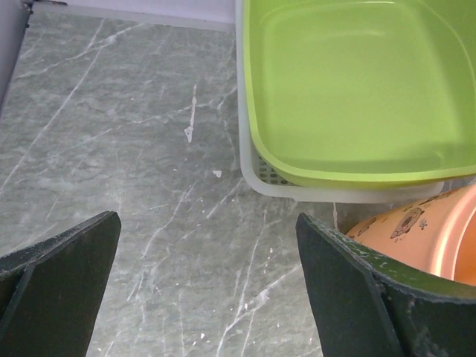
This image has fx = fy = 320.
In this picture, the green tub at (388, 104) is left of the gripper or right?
Pretty sure it's right.
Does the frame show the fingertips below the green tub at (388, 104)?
Yes.
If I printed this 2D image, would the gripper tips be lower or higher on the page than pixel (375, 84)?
The gripper tips are lower in the 2D image.
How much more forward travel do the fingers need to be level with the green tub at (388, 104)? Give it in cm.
Something like 27.2 cm.
